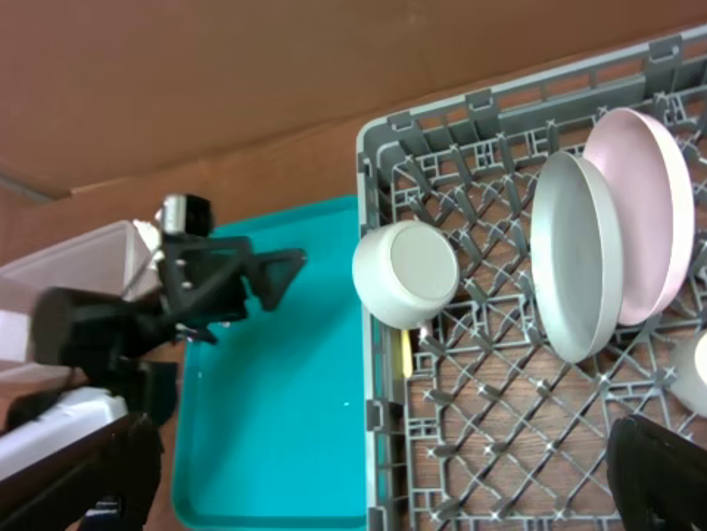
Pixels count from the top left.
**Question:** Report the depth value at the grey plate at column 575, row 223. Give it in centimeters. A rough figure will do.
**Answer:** 43 centimeters.

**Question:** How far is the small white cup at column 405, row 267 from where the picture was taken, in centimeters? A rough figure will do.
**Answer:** Roughly 48 centimeters from the viewpoint.

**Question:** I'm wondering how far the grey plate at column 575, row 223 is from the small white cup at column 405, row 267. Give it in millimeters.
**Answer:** Around 164 millimeters.

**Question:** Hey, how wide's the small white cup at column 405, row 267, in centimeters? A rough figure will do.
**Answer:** Approximately 11 centimeters.

